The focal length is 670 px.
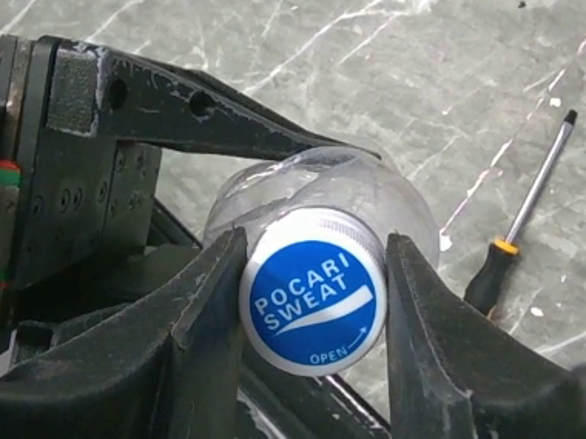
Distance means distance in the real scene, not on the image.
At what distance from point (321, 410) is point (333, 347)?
40.3cm

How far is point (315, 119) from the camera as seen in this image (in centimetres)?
51.9

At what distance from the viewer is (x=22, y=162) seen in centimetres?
16.1

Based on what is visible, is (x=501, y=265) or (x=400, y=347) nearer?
(x=400, y=347)

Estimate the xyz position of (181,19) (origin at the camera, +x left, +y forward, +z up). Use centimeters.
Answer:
(9.6, 57.5, 17.4)

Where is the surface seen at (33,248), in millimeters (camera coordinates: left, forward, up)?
(63, 170, -7)

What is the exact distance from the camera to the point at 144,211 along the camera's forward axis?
0.752ft

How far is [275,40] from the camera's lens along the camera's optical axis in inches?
21.01

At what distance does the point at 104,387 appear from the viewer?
0.065 metres

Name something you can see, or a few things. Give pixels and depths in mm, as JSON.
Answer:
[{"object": "blue cap", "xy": [312, 293], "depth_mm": 133}]

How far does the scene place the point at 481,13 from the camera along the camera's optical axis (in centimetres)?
45.8

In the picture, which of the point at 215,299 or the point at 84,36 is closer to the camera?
the point at 215,299

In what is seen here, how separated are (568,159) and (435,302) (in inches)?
14.83

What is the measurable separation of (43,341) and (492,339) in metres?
0.119

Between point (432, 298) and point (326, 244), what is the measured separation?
0.110ft

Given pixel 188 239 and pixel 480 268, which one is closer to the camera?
pixel 480 268

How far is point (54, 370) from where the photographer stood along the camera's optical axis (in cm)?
7.5

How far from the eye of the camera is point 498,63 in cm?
45.3
